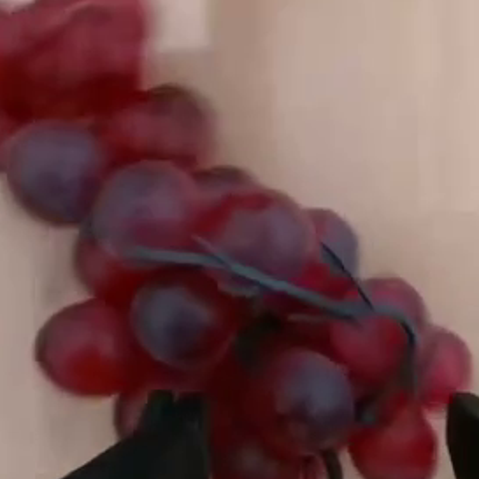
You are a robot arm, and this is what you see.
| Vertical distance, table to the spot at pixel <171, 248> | 38 mm |
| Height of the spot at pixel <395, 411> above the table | 27 mm |
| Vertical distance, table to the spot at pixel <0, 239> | 0 mm |
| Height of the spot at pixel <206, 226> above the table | 38 mm |
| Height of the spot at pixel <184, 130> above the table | 22 mm |
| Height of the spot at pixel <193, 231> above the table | 38 mm |
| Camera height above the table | 133 mm |
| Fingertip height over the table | 23 mm |
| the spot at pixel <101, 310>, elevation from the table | 27 mm |
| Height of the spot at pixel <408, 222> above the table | 0 mm |
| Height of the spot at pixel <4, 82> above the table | 25 mm |
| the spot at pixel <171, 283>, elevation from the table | 37 mm |
